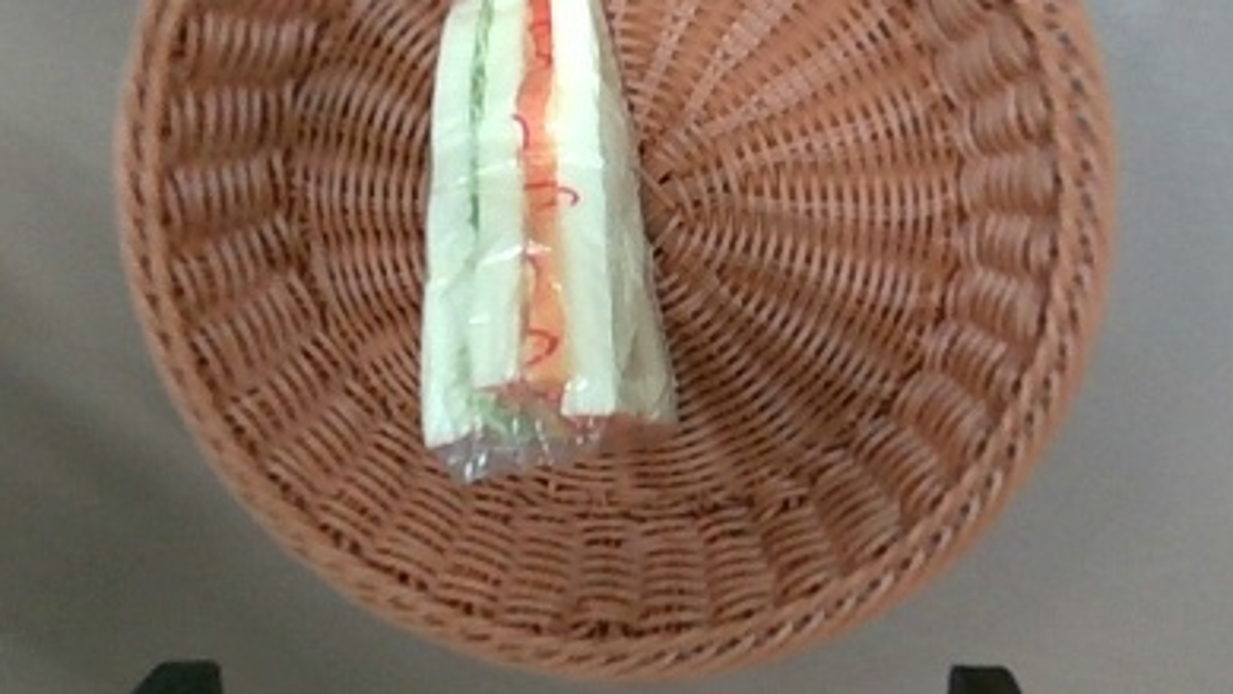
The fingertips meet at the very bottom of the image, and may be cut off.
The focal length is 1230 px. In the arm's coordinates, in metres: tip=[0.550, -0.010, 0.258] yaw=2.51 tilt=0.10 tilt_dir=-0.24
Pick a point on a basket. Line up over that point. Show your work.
Basket: pixel (930, 467)
Where the gripper would land: (716, 297)
Gap right in the picture ≈ 0.068 m
Gap up in the picture ≈ -0.048 m
Picture right, in the arm's axes = (cos(yaw), sin(yaw)) = (cos(2.51), sin(2.51)) = (-0.807, 0.590)
Picture up, in the arm's axes = (-sin(yaw), cos(yaw)) = (-0.590, -0.807)
Move = gap right × picture right + gap up × picture up = 0.068 × (-0.807, 0.590) + (-0.048) × (-0.590, -0.807) = (-0.027, 0.079) m
Target = tip + move = (0.550, -0.010) + (-0.027, 0.079) = (0.523, 0.069) m
Length of the move = √((-0.027)² + 0.079²) = 0.083 m
Already lined up (within 0.02 m)? 0.083 ≥ 0.02, so no
